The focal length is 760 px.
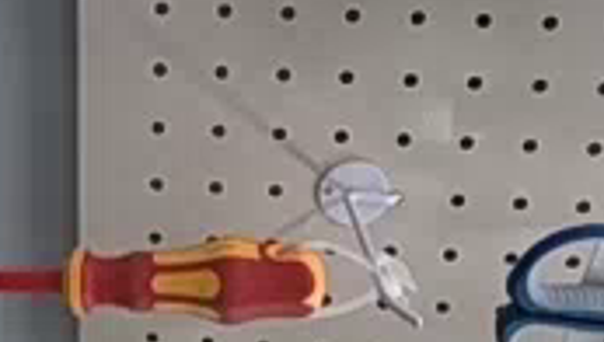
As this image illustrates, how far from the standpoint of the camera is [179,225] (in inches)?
14.96

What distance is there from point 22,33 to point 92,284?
5.89 inches

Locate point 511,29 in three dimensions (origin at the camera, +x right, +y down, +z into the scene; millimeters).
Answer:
(91, -64, 361)

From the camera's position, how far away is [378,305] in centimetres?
40.6

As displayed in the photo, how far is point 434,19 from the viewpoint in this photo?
1.165ft

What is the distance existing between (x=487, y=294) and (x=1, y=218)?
0.835 feet

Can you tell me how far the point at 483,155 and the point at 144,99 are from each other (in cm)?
16.1

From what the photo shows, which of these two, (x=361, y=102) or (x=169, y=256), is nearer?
(x=169, y=256)

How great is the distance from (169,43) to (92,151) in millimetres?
67

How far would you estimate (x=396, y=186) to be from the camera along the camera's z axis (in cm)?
38.3

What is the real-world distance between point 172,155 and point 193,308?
97mm

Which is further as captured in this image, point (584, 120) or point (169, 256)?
point (584, 120)

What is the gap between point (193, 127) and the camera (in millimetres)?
362

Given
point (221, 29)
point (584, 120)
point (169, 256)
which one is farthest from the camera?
point (584, 120)

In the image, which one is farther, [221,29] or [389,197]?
[389,197]

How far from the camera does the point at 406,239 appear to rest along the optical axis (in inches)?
15.52

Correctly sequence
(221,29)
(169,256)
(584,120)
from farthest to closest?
(584,120) > (221,29) > (169,256)

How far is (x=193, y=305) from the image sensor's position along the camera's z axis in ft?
0.954

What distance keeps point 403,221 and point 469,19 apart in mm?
102

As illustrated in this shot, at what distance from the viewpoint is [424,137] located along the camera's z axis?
37.6cm

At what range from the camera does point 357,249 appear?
394 mm

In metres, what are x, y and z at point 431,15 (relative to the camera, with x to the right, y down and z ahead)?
(0.056, -0.070, 0.354)

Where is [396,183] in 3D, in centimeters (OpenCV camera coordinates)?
(4.2, 0.5, 38.3)
